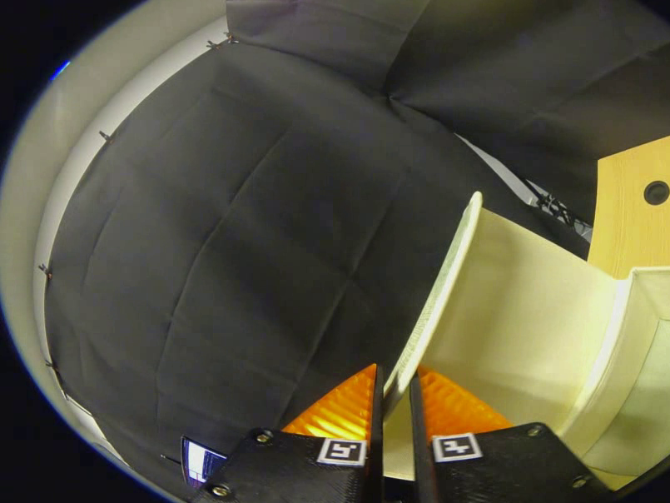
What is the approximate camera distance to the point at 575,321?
0.13 metres

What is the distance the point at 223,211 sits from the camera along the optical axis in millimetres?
664

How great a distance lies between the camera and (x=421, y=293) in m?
0.66

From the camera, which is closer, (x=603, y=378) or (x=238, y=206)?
(x=603, y=378)

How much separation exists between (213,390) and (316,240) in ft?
1.83

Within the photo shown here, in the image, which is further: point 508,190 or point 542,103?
point 508,190

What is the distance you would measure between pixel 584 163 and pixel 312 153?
0.71 metres

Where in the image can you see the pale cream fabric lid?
[519, 304]

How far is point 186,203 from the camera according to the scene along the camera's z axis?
0.67m

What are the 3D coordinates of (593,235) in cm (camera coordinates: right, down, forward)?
(46.2, -3.9, 33.0)

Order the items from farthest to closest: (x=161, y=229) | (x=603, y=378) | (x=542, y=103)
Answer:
(x=161, y=229)
(x=542, y=103)
(x=603, y=378)

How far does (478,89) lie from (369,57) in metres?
0.31

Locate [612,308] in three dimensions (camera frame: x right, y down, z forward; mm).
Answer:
(217, 53, 128)

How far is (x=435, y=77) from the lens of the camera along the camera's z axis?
511 millimetres

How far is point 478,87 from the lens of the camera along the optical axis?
1.528 feet

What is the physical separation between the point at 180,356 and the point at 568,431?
0.81 meters

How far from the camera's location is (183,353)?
0.62m

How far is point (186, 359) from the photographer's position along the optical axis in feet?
2.03
